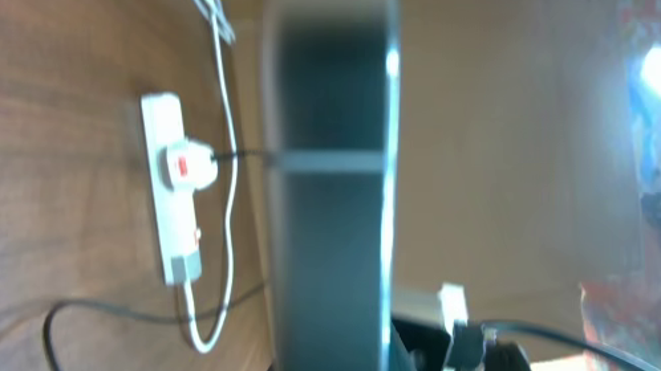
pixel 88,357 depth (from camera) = 327 mm
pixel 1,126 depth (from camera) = 273 mm
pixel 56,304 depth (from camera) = 301 mm
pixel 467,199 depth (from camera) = 882 mm
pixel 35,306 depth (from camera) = 282 mm
